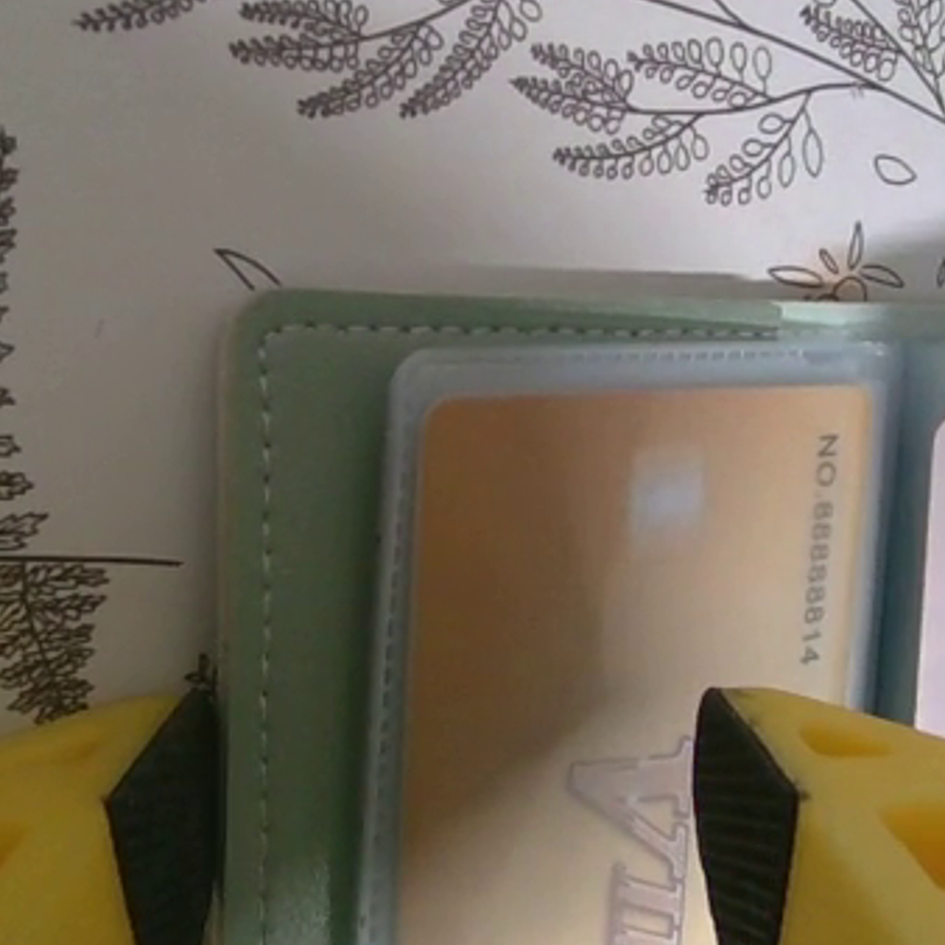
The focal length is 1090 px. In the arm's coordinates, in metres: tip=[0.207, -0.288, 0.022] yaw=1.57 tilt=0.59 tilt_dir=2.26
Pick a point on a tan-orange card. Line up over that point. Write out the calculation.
Tan-orange card: pixel (633, 549)
Where the gripper would land: (436, 722)
Offset right in the image ~ 0.020 m
Offset up in the image ~ 0.014 m
Image right, in the arm's axes = (cos(yaw), sin(yaw)) = (cos(1.57), sin(1.57)) = (0.001, 1.000)
Image up, in the arm's axes = (-sin(yaw), cos(yaw)) = (-1.000, 0.001)
Move = offset right * image right + offset up * image up = 0.020 * (0.001, 1.000) + 0.014 * (-1.000, 0.001) = (-0.014, 0.020) m
New position = tip + move = (0.207, -0.288) + (-0.014, 0.020) = (0.193, -0.268) m
Distance to move = sqrt((-0.014)**2 + 0.020**2) = 0.024 m
Already lined up (within 0.02 m)? 0.024 >= 0.02, so no
